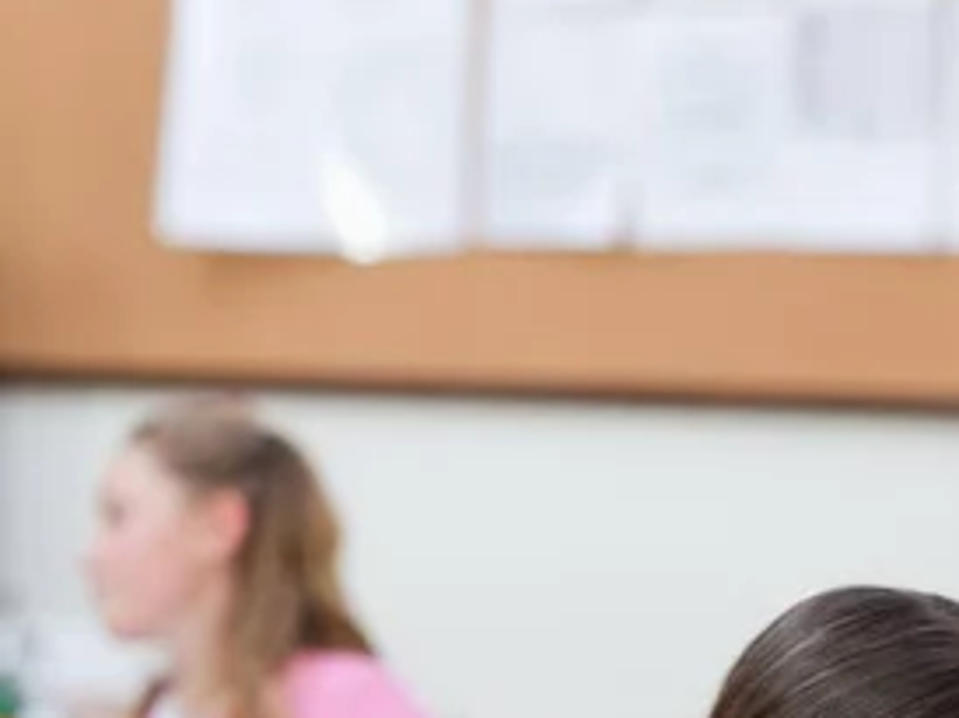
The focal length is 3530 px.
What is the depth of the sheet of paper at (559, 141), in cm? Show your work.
Edges: (560, 8), (556, 248)
True size ≈ 31.9 cm
Apparent size = √((560 − 556)² + (248 − 8)²) = 240 px
Depth = focal length × true size ÷ apparent size = 3530 × 31.9 ÷ 240 = 469.2 cm
